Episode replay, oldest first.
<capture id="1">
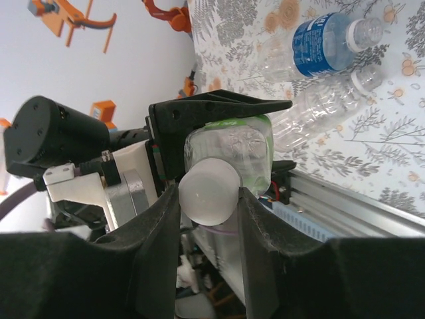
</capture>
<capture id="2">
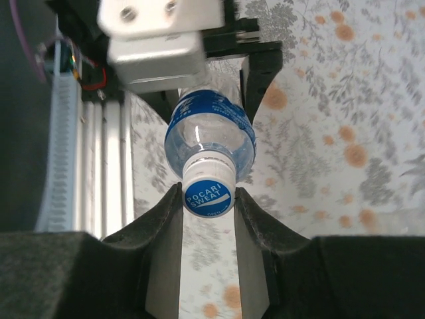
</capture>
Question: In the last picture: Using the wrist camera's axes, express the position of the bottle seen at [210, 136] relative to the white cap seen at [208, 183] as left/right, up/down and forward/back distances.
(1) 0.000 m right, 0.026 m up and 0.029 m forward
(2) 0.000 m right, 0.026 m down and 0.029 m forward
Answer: (1)

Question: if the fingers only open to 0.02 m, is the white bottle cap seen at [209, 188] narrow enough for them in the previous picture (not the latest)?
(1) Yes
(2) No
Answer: (2)

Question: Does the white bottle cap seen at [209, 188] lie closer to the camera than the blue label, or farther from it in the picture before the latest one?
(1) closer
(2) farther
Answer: (1)

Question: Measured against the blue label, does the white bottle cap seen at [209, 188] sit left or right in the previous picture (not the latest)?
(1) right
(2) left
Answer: (2)

